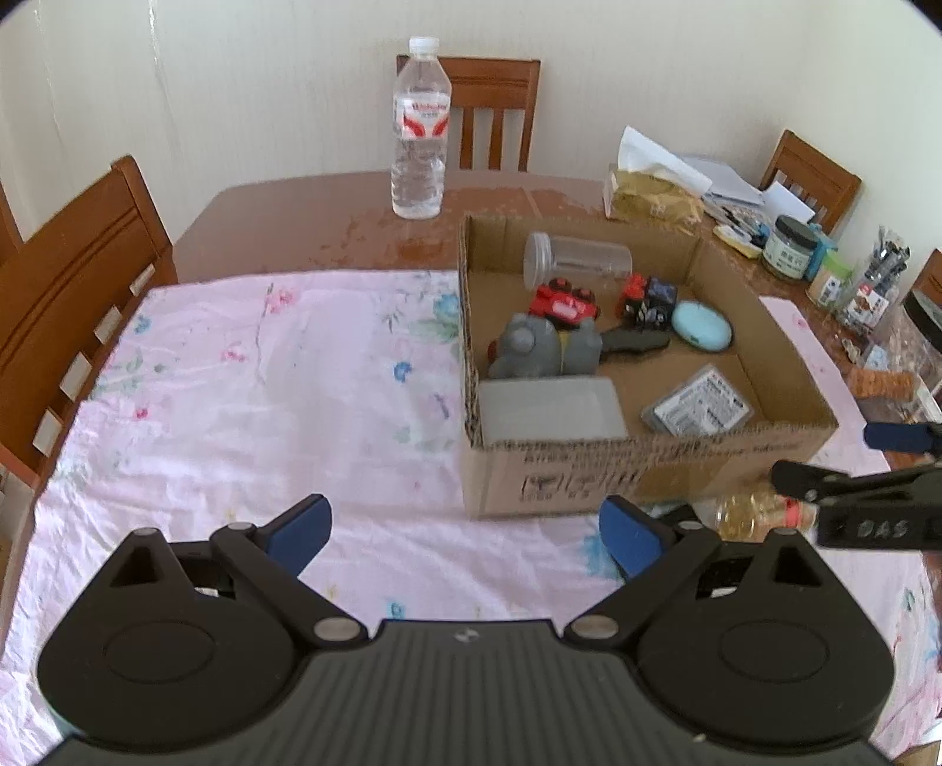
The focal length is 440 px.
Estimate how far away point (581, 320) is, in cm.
28.9
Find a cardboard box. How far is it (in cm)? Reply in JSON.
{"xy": [505, 477], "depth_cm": 21.4}
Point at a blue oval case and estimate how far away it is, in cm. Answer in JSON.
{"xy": [705, 328], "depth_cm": 33.7}
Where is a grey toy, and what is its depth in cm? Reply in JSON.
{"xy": [531, 349], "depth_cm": 26.6}
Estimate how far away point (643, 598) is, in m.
0.066
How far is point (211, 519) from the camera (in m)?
0.233
